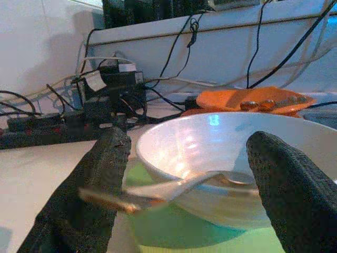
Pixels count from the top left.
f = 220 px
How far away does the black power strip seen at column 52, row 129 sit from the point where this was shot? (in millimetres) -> 418 mm, roughly.
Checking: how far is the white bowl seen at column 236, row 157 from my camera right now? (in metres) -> Approximately 0.228 m.
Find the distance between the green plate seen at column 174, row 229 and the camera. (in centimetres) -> 16.9 cm.
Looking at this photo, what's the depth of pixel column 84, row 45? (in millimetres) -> I'd say 726 mm.
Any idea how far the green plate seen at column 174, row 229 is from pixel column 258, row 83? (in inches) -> Estimated: 16.2 in.
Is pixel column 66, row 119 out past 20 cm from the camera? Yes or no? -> yes
